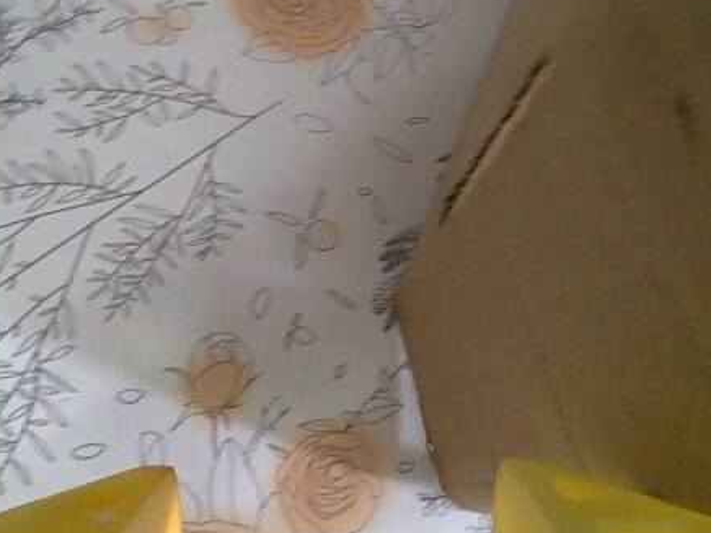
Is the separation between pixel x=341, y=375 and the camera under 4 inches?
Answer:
No
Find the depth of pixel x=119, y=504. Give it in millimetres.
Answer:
The camera is 77 millimetres from pixel x=119, y=504.
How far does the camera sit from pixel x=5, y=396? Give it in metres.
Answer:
It's roughly 0.145 metres from the lens.
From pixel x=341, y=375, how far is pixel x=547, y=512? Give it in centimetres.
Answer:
It comes to 9.7 centimetres.
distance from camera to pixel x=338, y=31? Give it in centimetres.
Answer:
Roughly 19.5 centimetres from the viewpoint.
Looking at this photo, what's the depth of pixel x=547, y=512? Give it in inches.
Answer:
About 2.9 inches.
